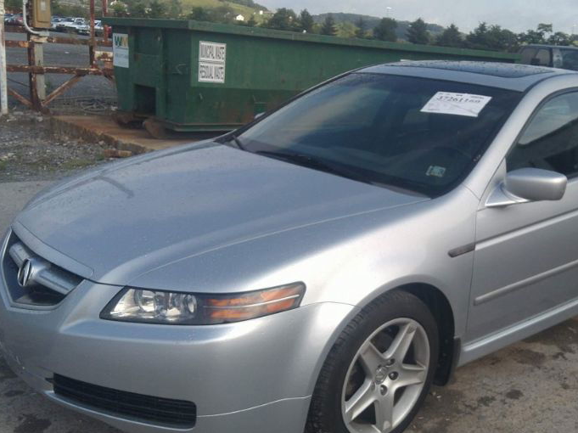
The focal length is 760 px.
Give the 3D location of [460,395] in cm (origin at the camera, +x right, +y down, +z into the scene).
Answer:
(83, 87, 363)

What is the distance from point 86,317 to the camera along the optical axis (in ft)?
8.97

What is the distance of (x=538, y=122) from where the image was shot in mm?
3716

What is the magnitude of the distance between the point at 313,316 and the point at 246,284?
270 millimetres

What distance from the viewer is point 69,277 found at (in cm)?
291

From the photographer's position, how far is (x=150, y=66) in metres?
9.57

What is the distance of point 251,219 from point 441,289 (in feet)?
2.78

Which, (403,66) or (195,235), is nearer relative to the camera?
(195,235)

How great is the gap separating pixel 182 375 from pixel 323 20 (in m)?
16.1

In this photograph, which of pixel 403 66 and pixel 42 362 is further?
pixel 403 66

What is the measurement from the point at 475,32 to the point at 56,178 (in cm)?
1698

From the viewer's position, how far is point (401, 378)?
314 cm

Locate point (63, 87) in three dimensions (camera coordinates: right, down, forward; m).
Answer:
(-3.52, -2.02, 12.36)

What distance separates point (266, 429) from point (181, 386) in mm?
367

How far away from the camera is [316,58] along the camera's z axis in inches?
397

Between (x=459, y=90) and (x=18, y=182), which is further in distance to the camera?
(x=18, y=182)

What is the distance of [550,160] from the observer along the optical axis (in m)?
3.73

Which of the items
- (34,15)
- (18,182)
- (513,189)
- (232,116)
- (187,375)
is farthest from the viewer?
(34,15)

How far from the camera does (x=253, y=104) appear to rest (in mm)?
9621

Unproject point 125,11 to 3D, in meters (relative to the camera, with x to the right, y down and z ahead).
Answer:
(-5.02, -6.31, 24.22)

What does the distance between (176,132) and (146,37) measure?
3.94 ft

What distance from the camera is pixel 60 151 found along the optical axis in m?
9.47

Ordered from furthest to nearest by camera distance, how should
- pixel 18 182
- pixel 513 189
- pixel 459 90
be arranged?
pixel 18 182 → pixel 459 90 → pixel 513 189
